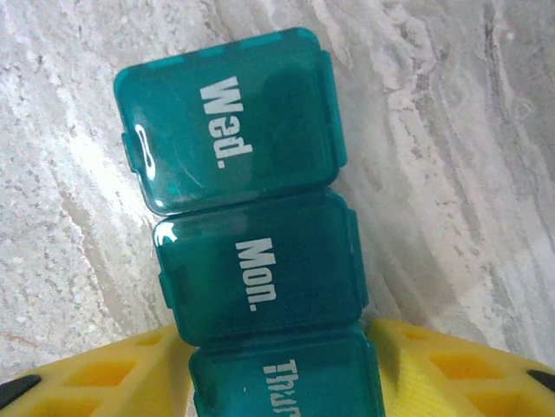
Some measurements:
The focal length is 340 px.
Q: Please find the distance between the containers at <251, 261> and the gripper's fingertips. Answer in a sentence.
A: The Euclidean distance from the gripper fingertips to the containers at <251, 261> is 32 millimetres.
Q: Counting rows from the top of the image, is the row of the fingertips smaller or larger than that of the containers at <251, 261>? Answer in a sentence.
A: The row number is larger for the fingertips.
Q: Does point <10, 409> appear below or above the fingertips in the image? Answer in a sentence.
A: In the image, point <10, 409> is below the fingertips.
